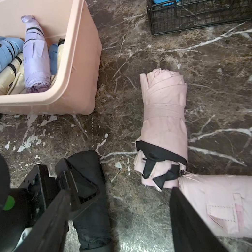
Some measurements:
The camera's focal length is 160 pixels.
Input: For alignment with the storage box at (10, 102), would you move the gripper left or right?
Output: left
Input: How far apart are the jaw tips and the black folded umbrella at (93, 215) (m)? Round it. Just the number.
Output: 0.19
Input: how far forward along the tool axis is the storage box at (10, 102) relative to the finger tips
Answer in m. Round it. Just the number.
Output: 0.14
